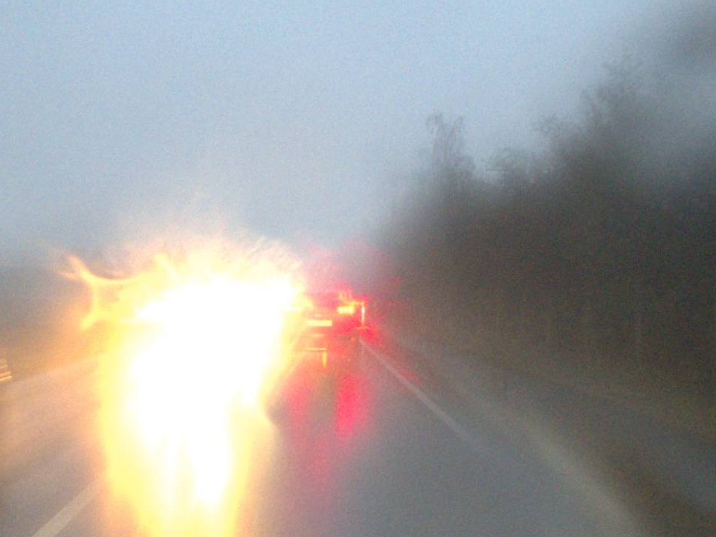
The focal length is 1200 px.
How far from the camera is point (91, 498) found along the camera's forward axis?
8.68 m

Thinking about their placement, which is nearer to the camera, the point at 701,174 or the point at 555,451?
the point at 555,451

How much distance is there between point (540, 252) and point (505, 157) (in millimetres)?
8474

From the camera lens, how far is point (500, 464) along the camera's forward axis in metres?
11.0

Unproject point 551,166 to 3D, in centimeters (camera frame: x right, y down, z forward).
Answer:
(583, -294, 3648)

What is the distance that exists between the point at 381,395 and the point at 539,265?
16.7m

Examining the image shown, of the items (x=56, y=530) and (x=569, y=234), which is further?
(x=569, y=234)

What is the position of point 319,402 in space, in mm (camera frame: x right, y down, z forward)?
(-800, 2615, 24579)

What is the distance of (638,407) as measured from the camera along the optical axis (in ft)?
62.0

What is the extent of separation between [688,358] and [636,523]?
17116 mm

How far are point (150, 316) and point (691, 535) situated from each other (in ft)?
99.1

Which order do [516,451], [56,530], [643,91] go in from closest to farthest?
[56,530], [516,451], [643,91]

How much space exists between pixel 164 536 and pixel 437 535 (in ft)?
5.69

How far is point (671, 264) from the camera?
984 inches

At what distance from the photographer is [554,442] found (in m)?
13.1

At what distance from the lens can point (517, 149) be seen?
4532cm

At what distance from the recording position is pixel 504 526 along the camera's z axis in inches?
311

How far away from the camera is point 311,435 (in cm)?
2463

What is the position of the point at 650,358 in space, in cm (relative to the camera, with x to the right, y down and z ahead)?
(654, 190, 2687)

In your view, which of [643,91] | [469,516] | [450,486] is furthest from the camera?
[643,91]

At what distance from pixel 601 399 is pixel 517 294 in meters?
25.3

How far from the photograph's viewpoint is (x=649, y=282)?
89.9ft

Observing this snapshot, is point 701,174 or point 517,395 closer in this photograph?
point 517,395
